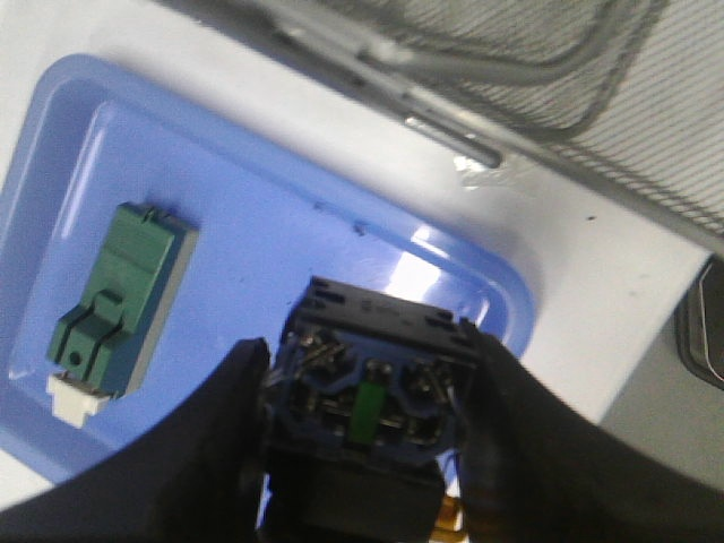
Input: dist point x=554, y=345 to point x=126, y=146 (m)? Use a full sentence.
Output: Going straight from point x=554, y=345 to point x=126, y=146 covers 0.292 metres.
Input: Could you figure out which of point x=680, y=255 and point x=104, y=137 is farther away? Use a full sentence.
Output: In this photo, of point x=680, y=255 and point x=104, y=137, the more distant one is point x=104, y=137.
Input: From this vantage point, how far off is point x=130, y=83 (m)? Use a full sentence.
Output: From the lens, point x=130, y=83 is about 0.331 metres away.
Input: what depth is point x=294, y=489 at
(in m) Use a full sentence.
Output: The camera depth at point x=294, y=489 is 0.101 metres.
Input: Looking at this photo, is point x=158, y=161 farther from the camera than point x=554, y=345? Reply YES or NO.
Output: YES
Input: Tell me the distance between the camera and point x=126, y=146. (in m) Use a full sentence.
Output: The distance between the lens and point x=126, y=146 is 0.363 metres.
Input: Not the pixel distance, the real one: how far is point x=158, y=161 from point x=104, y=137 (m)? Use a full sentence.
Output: The real-world distance between point x=158, y=161 and point x=104, y=137 is approximately 0.042 metres.
